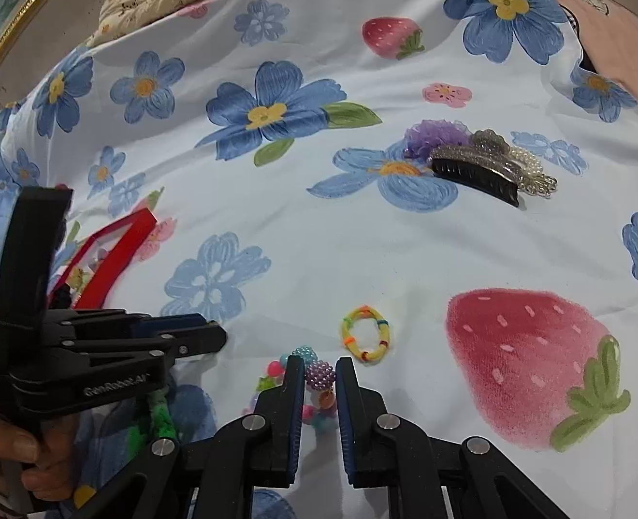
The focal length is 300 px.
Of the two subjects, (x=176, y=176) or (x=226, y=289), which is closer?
(x=226, y=289)

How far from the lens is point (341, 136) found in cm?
37.9

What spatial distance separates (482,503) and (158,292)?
294mm

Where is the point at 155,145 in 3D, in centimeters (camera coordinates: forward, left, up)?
(54.1, 34.9, 25.5)

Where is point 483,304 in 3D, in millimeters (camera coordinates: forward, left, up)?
(153, -95, -24)

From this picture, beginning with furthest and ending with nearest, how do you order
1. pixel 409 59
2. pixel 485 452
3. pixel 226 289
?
pixel 409 59
pixel 226 289
pixel 485 452

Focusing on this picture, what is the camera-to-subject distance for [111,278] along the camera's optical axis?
0.301 meters

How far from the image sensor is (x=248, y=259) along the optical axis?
24.9 centimetres

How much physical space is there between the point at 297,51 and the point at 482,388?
0.596 metres

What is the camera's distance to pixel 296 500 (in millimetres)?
100

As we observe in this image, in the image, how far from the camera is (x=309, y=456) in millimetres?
119

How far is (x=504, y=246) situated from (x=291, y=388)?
173 mm

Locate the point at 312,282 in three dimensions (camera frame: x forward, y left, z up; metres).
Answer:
(0.209, 0.004, -0.016)

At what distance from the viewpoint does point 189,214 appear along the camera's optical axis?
0.347m

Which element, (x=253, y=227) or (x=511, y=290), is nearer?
(x=511, y=290)

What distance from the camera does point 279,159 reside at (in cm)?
36.8

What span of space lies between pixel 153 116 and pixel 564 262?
70.7 centimetres

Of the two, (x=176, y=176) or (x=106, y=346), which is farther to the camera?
(x=176, y=176)

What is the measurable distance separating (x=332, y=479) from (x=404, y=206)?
193 millimetres

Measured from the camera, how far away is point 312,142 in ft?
1.254

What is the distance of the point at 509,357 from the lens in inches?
4.87

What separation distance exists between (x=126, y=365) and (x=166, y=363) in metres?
0.026

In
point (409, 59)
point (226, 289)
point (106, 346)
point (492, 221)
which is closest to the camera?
point (106, 346)
